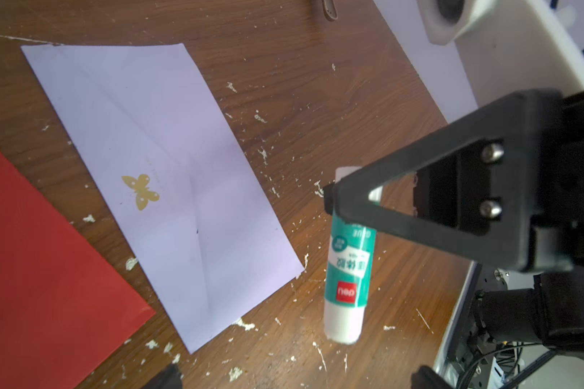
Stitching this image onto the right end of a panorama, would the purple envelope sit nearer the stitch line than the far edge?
Yes
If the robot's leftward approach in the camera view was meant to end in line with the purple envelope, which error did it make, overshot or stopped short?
Stopped short
